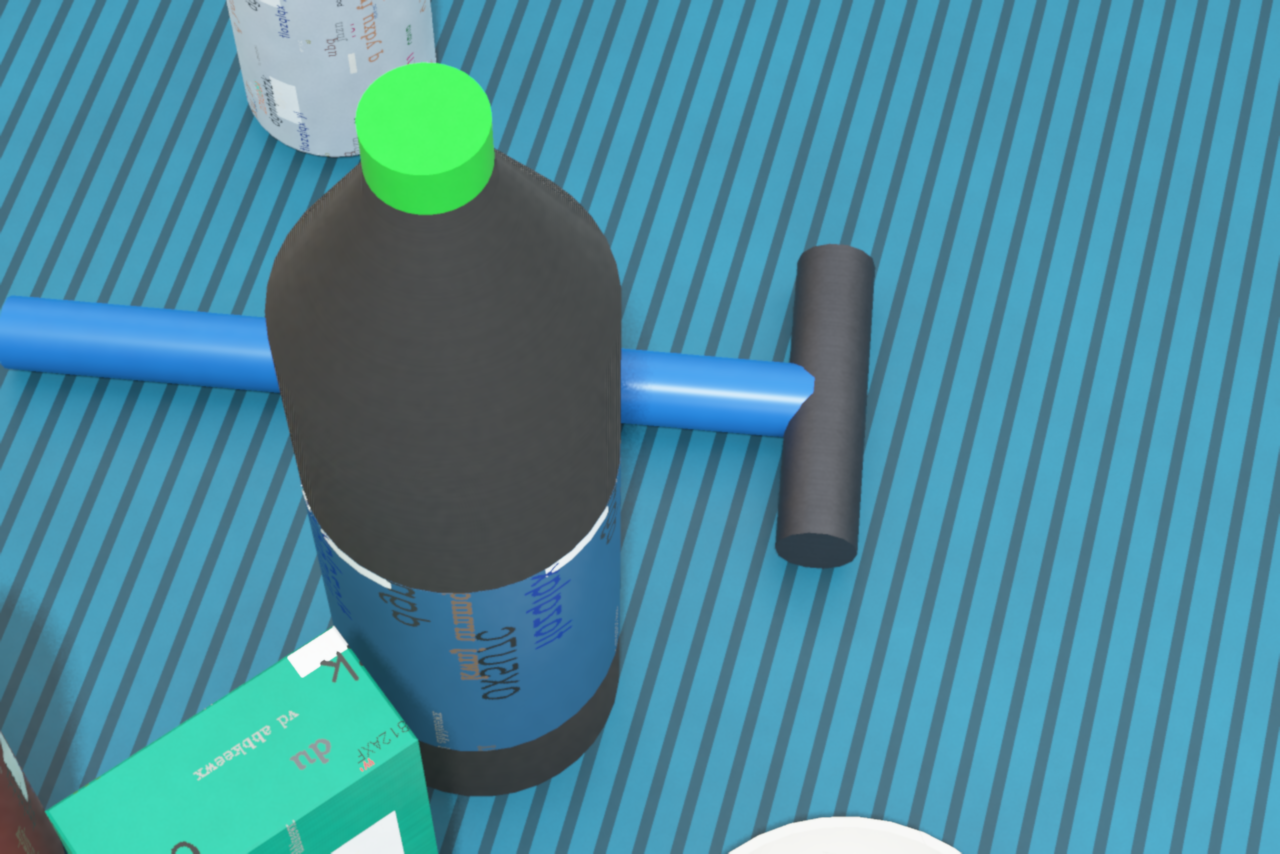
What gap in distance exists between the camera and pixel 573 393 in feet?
2.091

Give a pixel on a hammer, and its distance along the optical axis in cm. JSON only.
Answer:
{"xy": [652, 382], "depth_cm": 87.9}

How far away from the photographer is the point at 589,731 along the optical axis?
0.833 m

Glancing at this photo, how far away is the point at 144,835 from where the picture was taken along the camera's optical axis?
2.129 feet

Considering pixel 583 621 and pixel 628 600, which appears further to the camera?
pixel 628 600

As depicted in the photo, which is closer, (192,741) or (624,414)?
(192,741)

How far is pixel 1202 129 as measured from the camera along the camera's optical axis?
95.9 cm

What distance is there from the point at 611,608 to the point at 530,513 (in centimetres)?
11.6

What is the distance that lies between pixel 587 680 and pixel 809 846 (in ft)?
0.275

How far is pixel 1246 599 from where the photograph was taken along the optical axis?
0.872 m

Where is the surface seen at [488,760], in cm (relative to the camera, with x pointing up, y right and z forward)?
(-10.2, -4.6, 80.9)

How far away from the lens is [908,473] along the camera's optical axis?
0.892 metres

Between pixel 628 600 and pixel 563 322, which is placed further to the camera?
pixel 628 600

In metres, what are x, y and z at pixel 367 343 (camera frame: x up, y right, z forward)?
(0.019, -0.064, 0.618)

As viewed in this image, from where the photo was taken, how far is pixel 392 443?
2.069 feet

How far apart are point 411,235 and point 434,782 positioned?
0.926 ft

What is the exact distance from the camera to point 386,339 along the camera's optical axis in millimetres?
615

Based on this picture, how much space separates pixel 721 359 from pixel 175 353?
183mm
